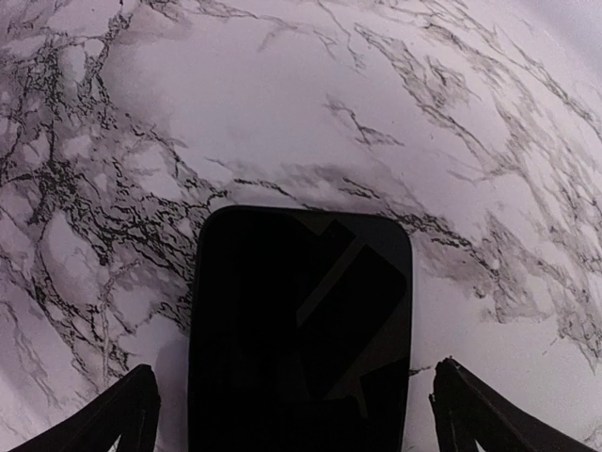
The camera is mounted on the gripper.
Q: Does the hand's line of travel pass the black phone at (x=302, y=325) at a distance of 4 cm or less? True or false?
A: true
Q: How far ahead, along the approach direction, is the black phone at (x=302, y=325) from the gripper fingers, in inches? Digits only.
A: 0.5
